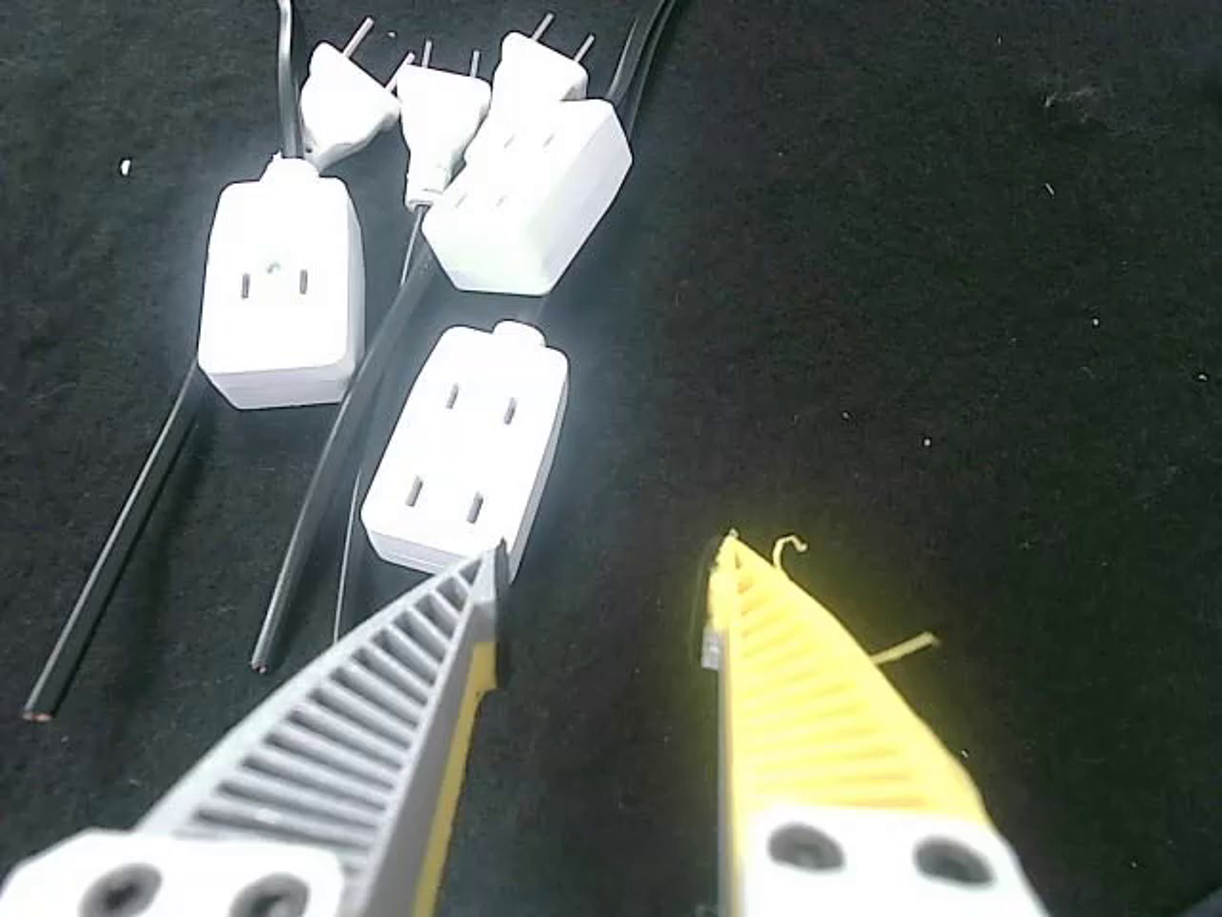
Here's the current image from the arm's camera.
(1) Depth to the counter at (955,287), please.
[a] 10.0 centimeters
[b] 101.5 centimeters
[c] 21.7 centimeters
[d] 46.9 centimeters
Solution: c
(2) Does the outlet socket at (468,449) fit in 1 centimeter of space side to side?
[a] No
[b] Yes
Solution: a
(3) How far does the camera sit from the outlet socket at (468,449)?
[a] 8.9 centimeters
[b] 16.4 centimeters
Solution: b
